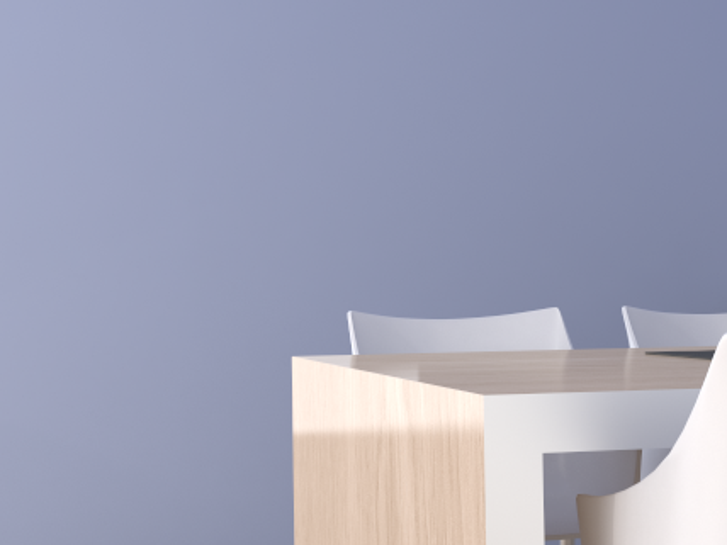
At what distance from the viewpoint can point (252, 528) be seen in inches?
172

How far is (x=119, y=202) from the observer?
4.28 meters

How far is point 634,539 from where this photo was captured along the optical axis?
1.69 m

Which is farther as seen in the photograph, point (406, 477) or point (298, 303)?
point (298, 303)

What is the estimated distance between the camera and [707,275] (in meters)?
4.75

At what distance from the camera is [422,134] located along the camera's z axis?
451 centimetres

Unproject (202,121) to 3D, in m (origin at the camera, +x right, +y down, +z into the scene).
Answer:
(-0.47, -0.44, 4.34)

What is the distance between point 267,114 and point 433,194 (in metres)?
0.56

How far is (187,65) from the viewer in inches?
171

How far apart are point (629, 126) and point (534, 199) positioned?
390 millimetres

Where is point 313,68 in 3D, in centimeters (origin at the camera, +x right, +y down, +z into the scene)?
(-15, -60, 443)

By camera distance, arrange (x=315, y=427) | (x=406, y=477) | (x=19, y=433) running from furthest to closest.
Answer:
1. (x=19, y=433)
2. (x=315, y=427)
3. (x=406, y=477)

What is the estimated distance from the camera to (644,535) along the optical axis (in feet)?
5.46

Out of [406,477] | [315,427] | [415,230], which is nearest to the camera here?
[406,477]

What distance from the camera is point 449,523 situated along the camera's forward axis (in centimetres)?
182

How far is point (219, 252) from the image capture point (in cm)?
435

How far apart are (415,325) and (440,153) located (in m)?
1.58

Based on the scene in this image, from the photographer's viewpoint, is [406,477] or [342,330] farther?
[342,330]

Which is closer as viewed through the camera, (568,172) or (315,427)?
(315,427)

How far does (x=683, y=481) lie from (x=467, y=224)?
299 cm

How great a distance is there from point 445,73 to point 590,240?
26.8 inches

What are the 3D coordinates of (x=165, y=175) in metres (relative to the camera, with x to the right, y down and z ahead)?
(-0.57, -0.28, 4.31)

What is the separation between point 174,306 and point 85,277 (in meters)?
0.27
